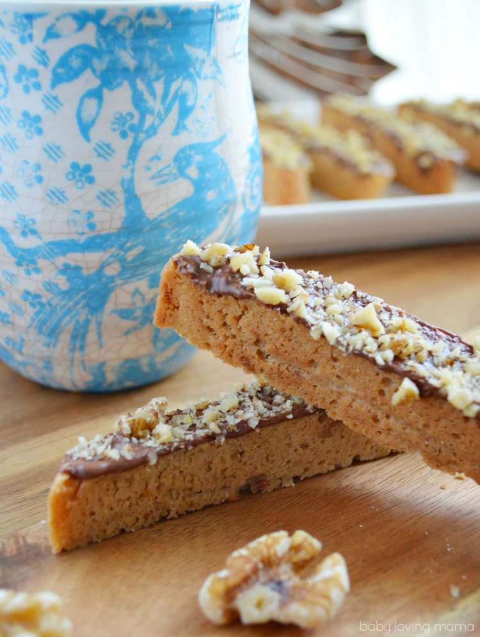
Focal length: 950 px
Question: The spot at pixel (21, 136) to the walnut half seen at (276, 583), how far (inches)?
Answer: 5

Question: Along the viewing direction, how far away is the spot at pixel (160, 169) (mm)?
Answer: 232

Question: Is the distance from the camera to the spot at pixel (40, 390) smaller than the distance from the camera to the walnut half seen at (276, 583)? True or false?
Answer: false

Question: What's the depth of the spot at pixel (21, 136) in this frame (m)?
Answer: 0.22

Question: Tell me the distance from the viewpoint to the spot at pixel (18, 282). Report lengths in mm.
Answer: 237

